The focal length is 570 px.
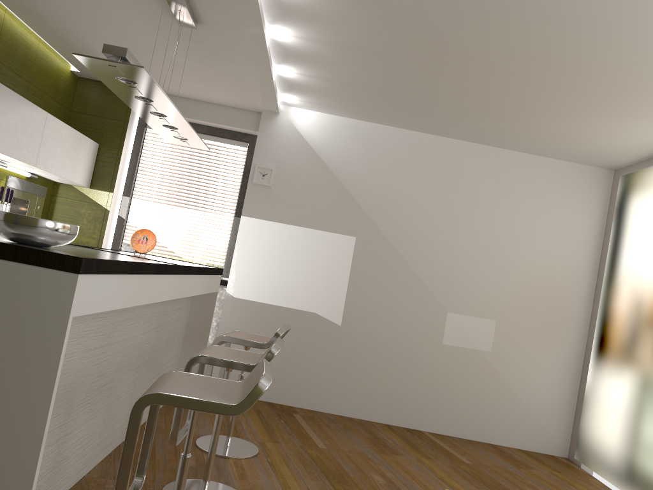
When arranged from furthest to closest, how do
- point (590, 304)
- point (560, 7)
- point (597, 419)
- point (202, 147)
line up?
1. point (590, 304)
2. point (597, 419)
3. point (202, 147)
4. point (560, 7)

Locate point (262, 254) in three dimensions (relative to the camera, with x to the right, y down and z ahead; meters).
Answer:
(-0.60, 0.09, 5.29)

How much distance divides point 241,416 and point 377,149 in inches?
106

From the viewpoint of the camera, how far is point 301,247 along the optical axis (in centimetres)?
530

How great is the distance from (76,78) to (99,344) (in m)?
3.61

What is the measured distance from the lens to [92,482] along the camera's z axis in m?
2.82

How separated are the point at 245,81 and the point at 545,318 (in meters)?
3.47

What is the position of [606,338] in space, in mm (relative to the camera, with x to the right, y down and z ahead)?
(2456, 821, 4967)

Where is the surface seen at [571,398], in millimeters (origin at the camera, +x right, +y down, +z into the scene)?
(2296, 1436, 5297)

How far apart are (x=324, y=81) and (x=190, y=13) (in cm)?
135

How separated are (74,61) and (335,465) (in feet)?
13.2

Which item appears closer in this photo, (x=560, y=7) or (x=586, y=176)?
(x=560, y=7)

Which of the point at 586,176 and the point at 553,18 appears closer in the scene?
the point at 553,18

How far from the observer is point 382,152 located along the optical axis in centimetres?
537

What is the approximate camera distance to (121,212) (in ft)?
18.2

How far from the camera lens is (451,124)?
4981mm

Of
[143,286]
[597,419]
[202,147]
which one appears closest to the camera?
[143,286]

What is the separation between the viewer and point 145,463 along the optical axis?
223 cm

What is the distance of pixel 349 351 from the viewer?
526 cm

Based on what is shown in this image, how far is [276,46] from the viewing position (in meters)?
3.98

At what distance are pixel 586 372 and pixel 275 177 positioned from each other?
11.2ft

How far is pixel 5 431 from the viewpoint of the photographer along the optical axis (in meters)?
1.79

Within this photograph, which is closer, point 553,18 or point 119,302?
point 119,302
